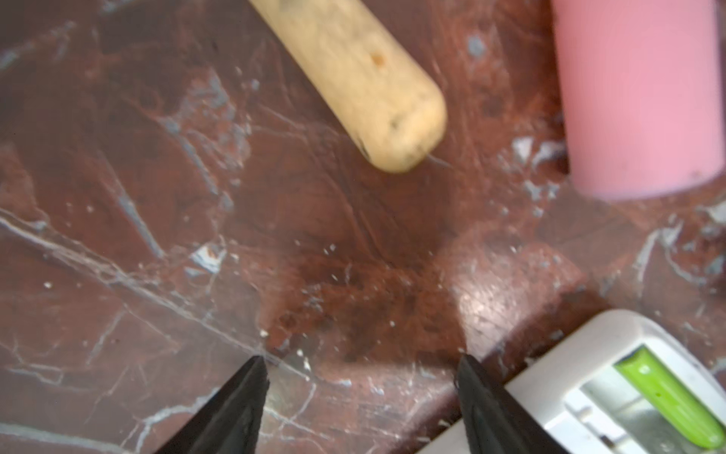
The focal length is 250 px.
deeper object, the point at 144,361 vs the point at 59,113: The point at 144,361
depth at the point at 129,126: 80 mm
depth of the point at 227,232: 87 mm
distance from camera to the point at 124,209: 87 mm
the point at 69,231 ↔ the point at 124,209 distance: 24 mm
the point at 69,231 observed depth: 90 mm
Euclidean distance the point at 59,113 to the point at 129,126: 22 mm
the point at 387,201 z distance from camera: 82 mm
